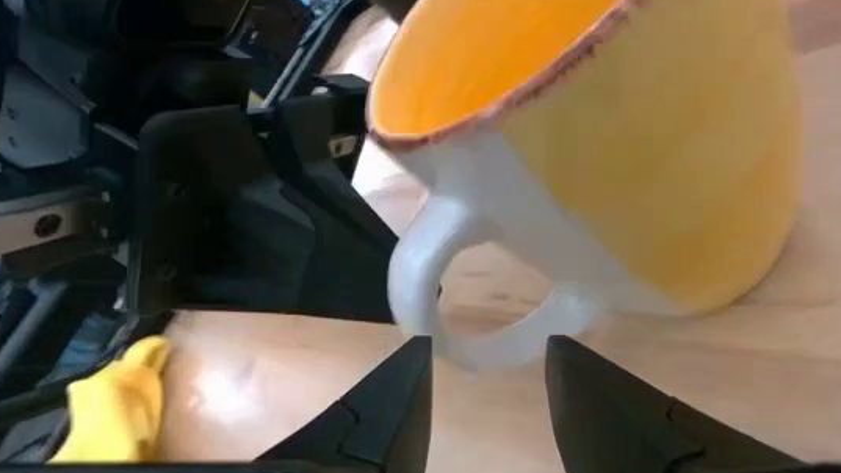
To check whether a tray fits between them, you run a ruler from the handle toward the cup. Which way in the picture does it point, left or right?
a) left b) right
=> b) right
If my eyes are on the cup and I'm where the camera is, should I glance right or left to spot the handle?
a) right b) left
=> b) left
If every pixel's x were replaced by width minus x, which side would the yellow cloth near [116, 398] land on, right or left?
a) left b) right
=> b) right
